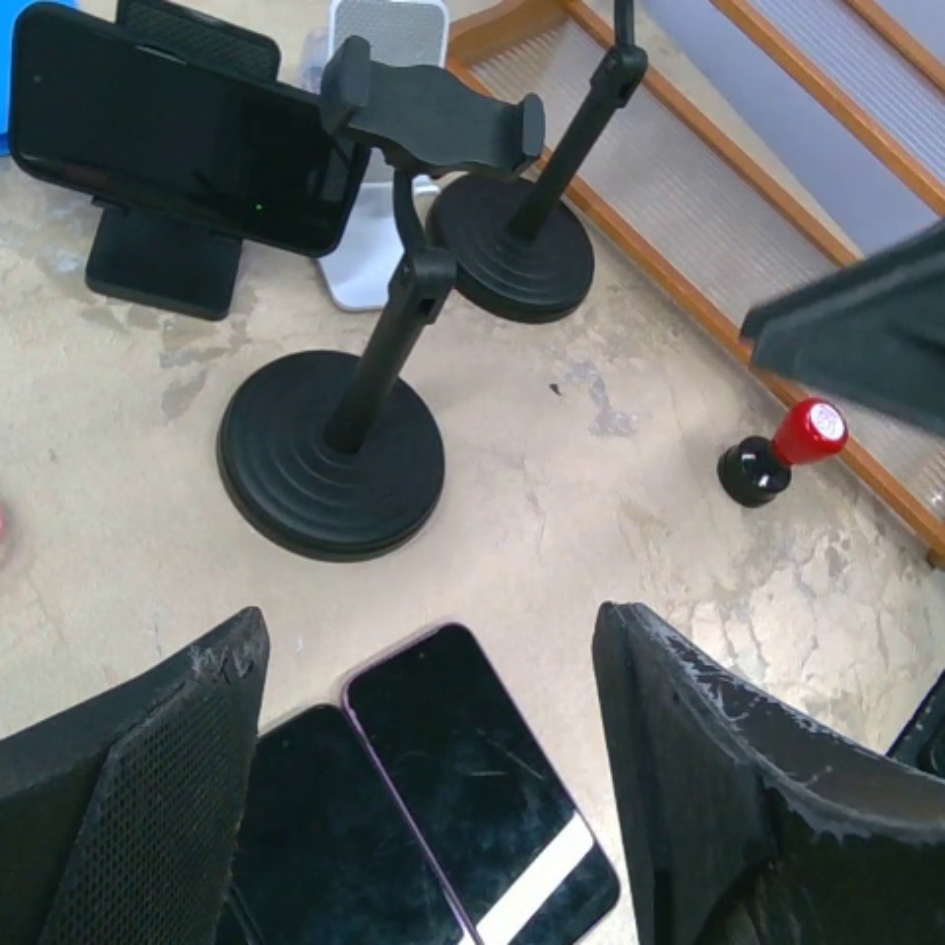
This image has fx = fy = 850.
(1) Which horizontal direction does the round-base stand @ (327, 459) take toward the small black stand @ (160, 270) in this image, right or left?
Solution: Left
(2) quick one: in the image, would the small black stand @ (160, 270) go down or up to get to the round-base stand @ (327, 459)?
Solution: Down
